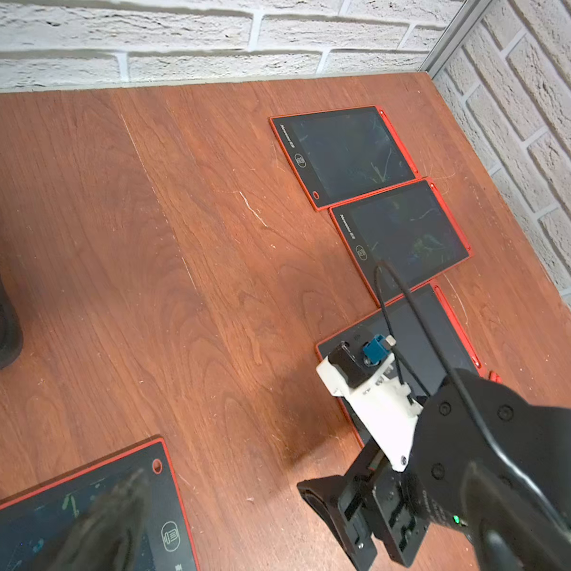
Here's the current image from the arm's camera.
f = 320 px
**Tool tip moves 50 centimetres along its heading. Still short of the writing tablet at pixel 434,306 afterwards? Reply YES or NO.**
NO.

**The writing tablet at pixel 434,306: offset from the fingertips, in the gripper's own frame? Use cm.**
right 17.4, down 12.8, forward 32.7

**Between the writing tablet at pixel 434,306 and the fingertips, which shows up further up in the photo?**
The writing tablet at pixel 434,306.

